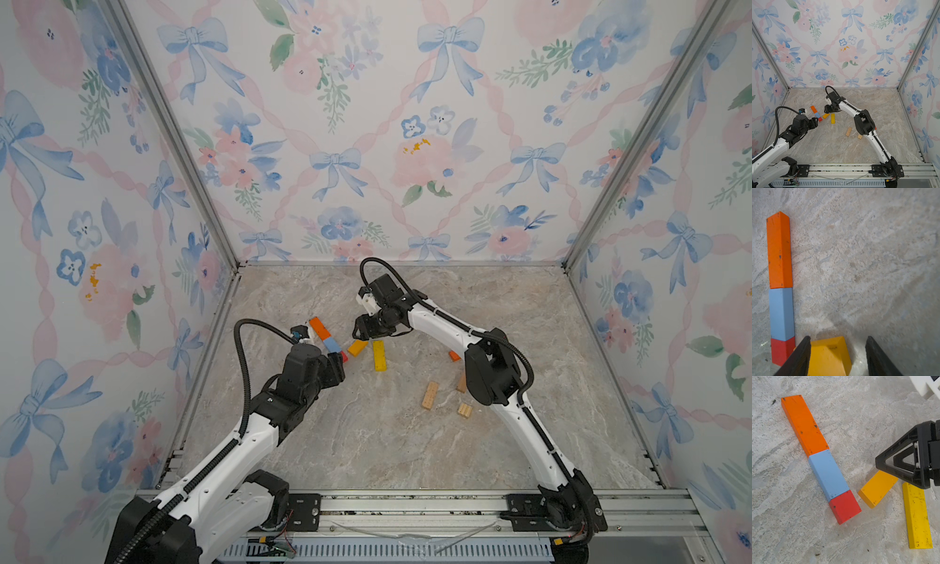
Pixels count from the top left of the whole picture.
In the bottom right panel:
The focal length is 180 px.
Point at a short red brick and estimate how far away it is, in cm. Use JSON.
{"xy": [844, 505], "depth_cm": 22.2}
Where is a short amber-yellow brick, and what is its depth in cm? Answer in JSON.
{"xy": [877, 489], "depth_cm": 24.8}
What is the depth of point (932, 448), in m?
0.183
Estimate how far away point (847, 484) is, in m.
0.235
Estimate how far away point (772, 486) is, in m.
0.212
